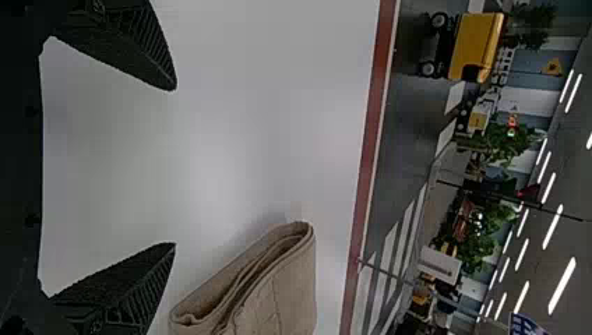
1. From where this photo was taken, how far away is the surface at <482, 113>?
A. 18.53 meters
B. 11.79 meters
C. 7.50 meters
C
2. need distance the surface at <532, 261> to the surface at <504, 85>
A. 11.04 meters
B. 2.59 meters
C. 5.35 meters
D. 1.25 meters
C
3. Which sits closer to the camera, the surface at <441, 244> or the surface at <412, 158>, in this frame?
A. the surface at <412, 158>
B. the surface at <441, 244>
A
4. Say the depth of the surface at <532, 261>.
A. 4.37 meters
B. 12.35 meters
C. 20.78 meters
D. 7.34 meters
D
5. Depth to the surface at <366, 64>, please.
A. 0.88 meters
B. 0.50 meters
B
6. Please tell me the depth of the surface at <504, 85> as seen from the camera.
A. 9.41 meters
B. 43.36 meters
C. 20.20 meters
A
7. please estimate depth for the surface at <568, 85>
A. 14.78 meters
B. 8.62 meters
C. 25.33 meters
B
